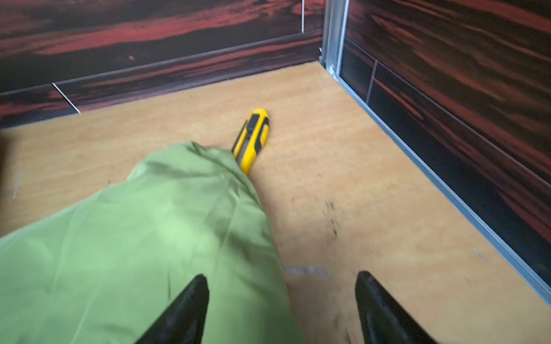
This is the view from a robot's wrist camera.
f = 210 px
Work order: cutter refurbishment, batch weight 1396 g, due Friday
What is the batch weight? The batch weight is 1396 g.
Say the depth of the yellow utility knife seen at (254, 137). 265 mm
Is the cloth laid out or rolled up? Laid out, with some wrinkles
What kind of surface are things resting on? A light brown, wood-like surface
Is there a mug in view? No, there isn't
